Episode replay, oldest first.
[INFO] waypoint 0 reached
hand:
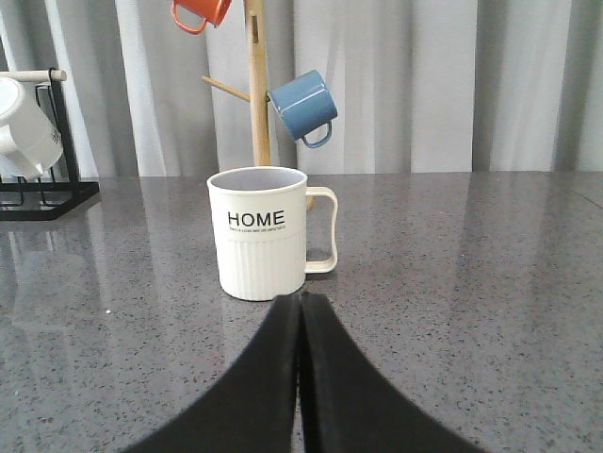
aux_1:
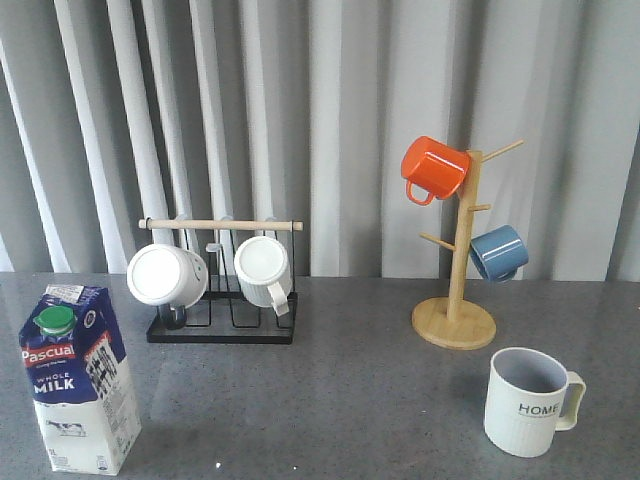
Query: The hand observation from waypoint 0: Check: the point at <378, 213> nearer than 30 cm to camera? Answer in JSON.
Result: {"answer": false}
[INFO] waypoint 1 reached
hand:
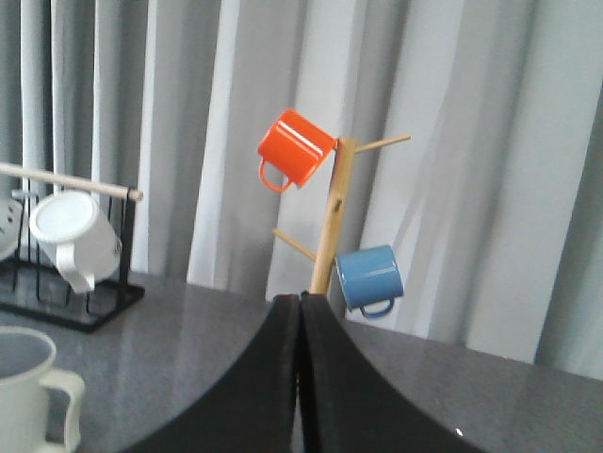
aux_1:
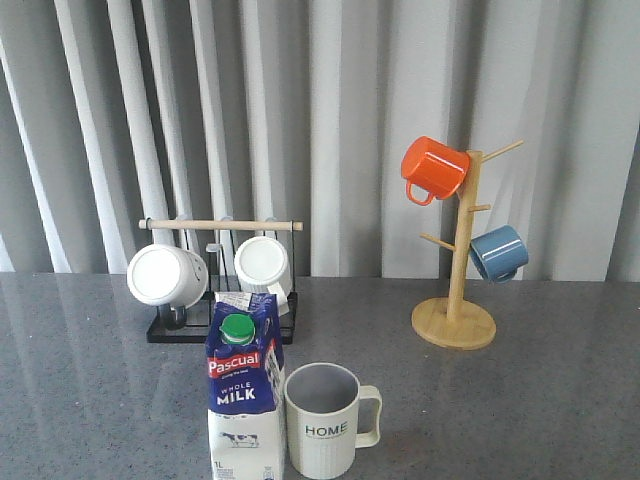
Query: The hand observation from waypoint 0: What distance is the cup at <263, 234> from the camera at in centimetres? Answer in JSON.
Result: {"answer_cm": 36.1}
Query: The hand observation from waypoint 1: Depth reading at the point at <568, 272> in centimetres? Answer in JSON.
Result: {"answer_cm": 65.5}
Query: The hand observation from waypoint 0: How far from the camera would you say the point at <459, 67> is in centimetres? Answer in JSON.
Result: {"answer_cm": 68.5}
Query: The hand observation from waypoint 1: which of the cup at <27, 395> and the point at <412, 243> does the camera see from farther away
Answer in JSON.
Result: {"answer": "point at <412, 243>"}
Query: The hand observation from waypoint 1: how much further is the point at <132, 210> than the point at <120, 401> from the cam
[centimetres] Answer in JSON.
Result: {"answer_cm": 14.5}
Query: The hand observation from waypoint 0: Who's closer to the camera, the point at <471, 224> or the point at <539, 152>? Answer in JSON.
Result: {"answer": "point at <471, 224>"}
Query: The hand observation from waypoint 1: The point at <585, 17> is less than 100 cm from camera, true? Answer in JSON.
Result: {"answer": true}
